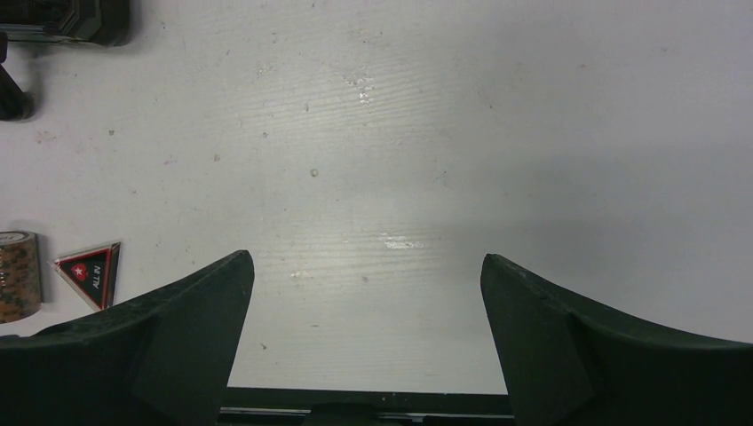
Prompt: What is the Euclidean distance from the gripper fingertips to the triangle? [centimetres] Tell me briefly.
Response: The gap between the jaw tips and the triangle is about 29.9 cm.

